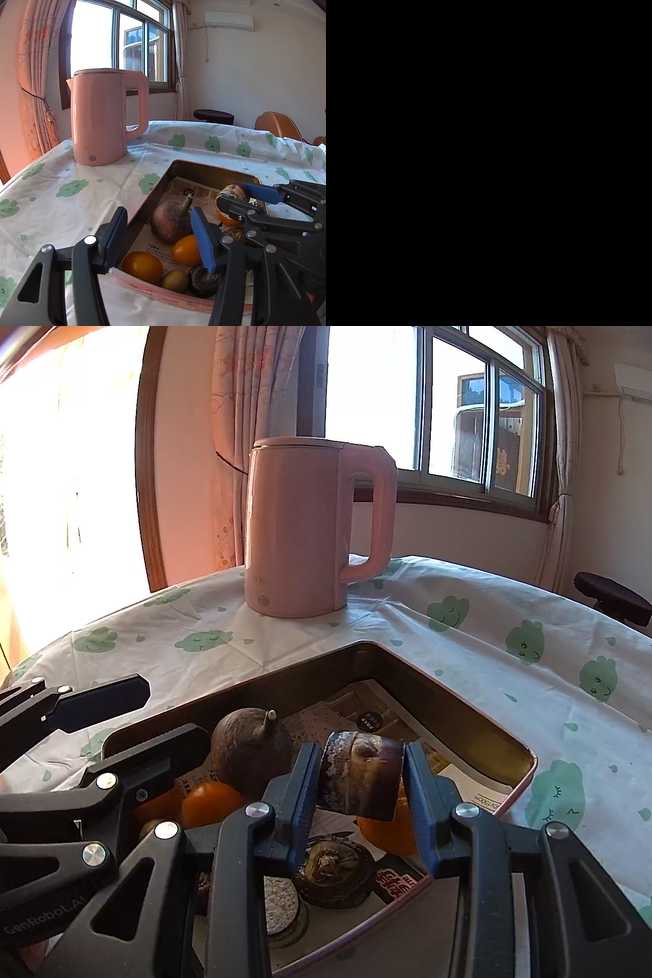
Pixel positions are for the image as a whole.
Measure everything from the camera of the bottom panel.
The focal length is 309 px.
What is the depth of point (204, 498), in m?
0.76
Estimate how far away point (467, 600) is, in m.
0.34
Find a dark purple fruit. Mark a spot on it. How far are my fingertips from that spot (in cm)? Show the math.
Where the fingertips would meet: at (361, 756), depth ≈ 12.9 cm
Dark purple fruit: at (360, 773), depth ≈ 10.3 cm
Ahead = object depth − fingertip depth = 10.3 − 12.9 = -2.6 cm
Right of the fingertips ≈ 0.0 cm
Down from the fingertips ≈ -0.1 cm
Total distance = √(ahead² + right² + down²) = √((-2.6)² + 0.0² + (-0.1)²) = 2.6 cm
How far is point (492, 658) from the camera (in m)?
0.29
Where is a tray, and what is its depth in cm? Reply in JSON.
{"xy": [305, 667], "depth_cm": 20.3}
